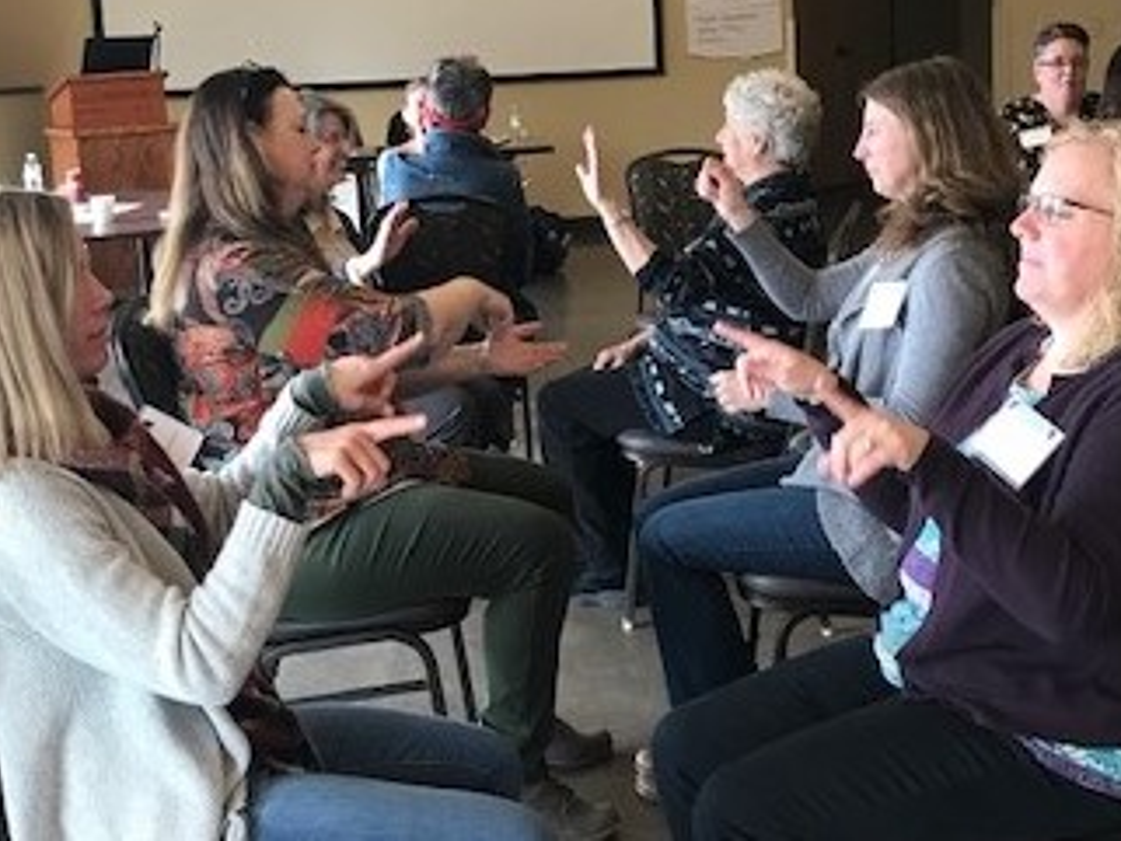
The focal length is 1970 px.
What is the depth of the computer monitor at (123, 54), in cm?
934.0
